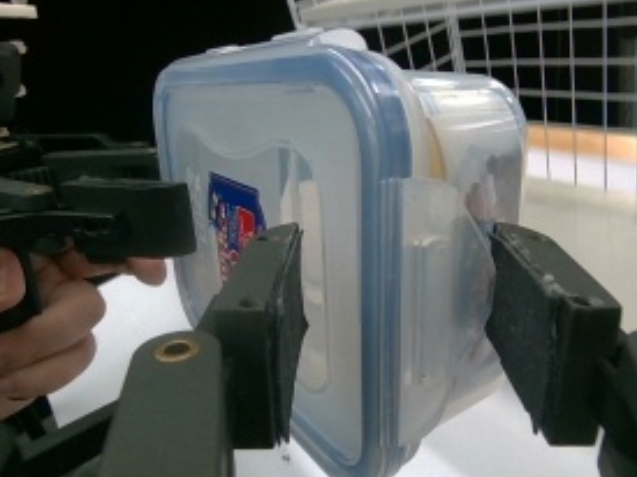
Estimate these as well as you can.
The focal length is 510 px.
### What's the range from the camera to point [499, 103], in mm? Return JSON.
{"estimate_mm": 107}

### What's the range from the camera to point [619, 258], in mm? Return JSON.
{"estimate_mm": 314}

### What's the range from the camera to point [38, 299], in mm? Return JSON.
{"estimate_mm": 218}

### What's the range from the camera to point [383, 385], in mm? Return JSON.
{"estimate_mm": 91}

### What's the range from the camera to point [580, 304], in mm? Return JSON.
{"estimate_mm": 70}

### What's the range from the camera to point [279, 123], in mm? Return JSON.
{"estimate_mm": 106}

